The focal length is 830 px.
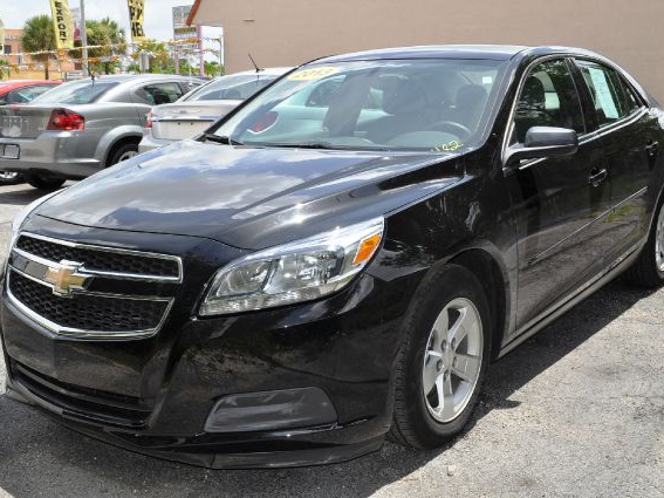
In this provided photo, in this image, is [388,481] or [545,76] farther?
[545,76]

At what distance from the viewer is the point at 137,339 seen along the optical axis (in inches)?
110

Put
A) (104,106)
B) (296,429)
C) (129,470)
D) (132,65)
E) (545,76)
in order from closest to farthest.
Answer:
(296,429)
(129,470)
(545,76)
(104,106)
(132,65)

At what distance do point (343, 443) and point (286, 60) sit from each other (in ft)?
64.5

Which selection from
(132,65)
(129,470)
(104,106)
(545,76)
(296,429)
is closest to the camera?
(296,429)

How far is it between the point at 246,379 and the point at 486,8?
56.0ft

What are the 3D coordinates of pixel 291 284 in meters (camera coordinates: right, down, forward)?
(-0.14, 0.12, 2.78)

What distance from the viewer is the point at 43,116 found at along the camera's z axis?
980cm

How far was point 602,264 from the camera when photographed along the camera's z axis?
463 centimetres

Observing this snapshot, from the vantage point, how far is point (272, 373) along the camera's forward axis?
275cm

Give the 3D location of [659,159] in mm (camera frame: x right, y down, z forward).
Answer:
(2083, -565, 5294)

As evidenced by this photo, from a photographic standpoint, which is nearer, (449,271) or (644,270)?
(449,271)

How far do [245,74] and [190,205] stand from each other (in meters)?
7.05

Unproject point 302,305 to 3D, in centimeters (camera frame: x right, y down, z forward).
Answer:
(-10, 19, 276)

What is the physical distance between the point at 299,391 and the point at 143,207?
0.95 metres

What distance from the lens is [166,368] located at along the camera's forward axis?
2761 mm

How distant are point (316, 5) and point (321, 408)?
63.4 feet

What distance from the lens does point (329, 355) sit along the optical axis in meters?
2.77

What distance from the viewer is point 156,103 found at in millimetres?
10936

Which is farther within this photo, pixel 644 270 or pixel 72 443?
pixel 644 270

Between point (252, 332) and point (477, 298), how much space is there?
1.09 m

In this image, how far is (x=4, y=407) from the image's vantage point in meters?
3.91

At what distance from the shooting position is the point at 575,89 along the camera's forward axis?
4.61 metres
